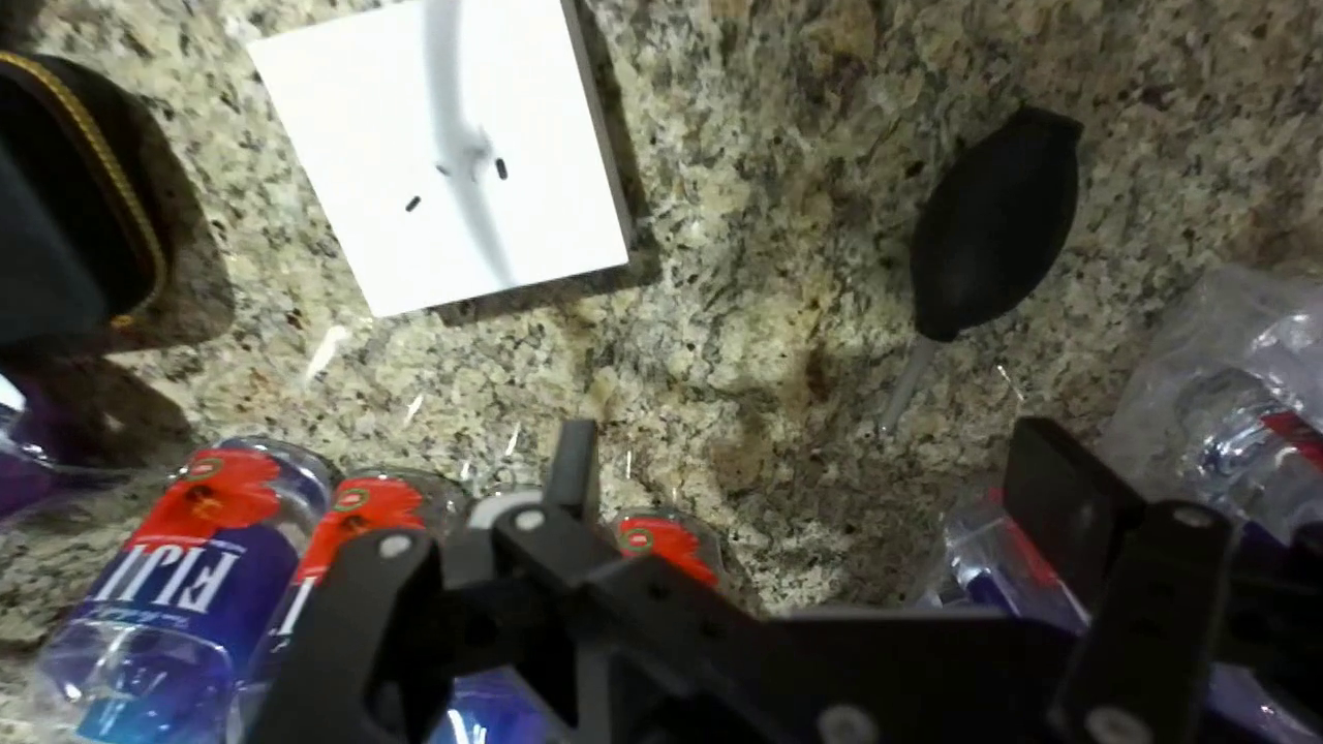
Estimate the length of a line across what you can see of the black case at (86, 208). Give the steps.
Real size ≈ 9.6 cm
Edges: (86, 68), (86, 335)
Apparent size = 335 − 68 = 267 px
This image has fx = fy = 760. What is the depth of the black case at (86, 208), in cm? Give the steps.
Depth = focal length × real size ÷ apparent size = 760 × 9.6 ÷ 267 = 27.3 cm
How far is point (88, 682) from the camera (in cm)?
25.5
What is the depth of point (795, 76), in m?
0.29
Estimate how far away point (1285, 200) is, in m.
0.32
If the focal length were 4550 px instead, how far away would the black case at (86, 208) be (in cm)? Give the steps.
Depth = focal length × real size ÷ apparent size = 4550 × 9.6 ÷ 267 = 163.6 cm
